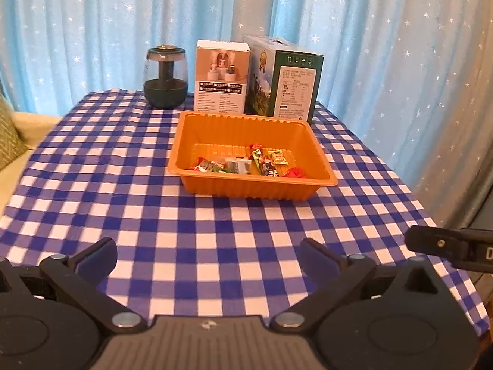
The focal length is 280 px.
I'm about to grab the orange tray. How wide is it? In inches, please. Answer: Roughly 11.0 inches.
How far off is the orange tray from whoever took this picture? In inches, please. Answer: Depth: 23.2 inches.
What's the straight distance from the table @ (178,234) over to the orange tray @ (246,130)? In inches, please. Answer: I get 11.4 inches.
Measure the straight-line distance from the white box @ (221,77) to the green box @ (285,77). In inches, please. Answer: I'd say 6.6 inches.
